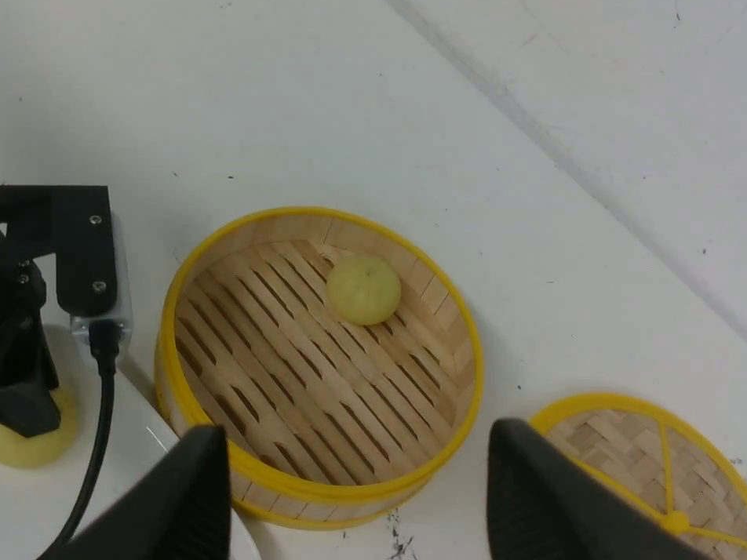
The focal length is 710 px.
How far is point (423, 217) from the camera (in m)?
0.661
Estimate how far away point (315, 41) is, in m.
0.781
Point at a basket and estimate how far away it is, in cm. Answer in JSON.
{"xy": [343, 401], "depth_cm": 49.7}
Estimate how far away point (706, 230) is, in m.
0.677
